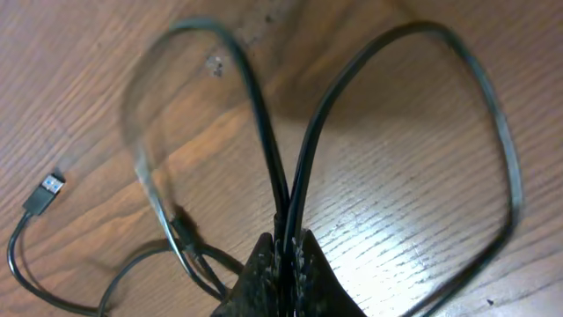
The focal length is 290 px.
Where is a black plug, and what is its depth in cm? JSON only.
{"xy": [44, 193], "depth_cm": 23.2}
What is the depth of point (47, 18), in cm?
21.3
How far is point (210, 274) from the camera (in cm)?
20.2
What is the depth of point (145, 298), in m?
0.222
